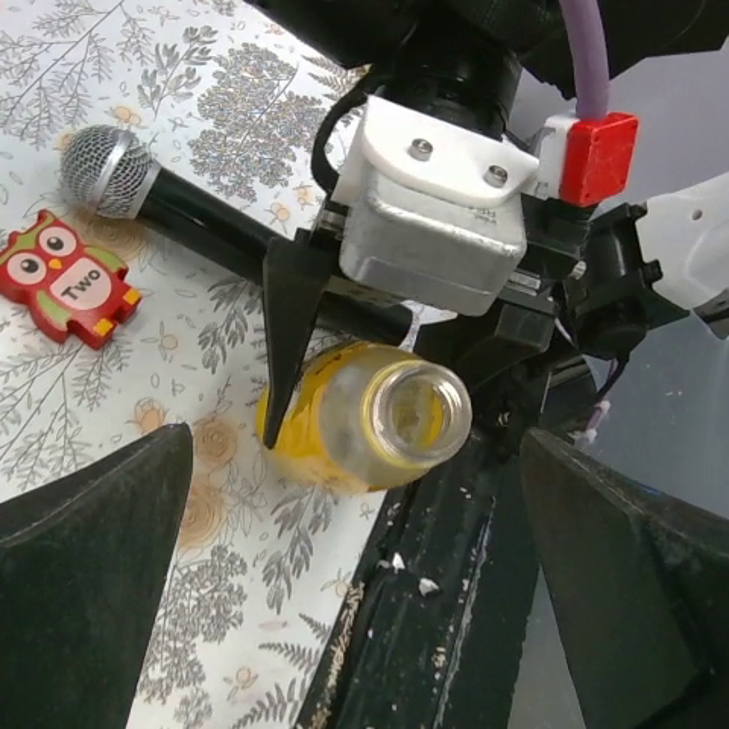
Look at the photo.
### If the image were flipped so that up becomes down, which side of the yellow bottle at (371, 416) would the mic be on, left or right?
1) right
2) left
2

### Sweeping your eyes right to left across the picture, which one do you see second, the yellow bottle at (371, 416) or the mic?
1) the yellow bottle
2) the mic
2

### Suppose both were swapped for identical balls at the same spots. Which ball would appear larger, the yellow bottle at (371, 416) or the red owl block at (55, 281)?
1) the red owl block
2) the yellow bottle
2

### If I tell someone to run a cable straight from the camera to one object, which needs less cable, the mic or the yellow bottle at (371, 416)?
1) the yellow bottle
2) the mic
1

